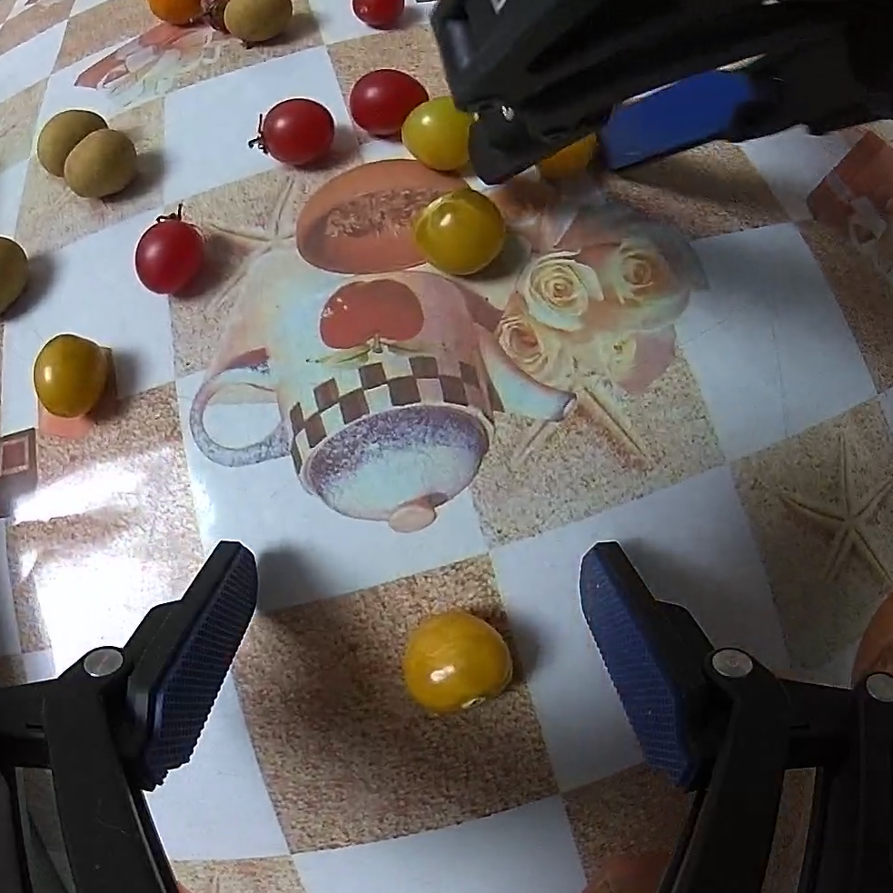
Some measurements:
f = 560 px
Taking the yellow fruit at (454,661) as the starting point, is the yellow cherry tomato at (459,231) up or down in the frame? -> up
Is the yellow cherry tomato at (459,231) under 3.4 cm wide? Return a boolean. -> True
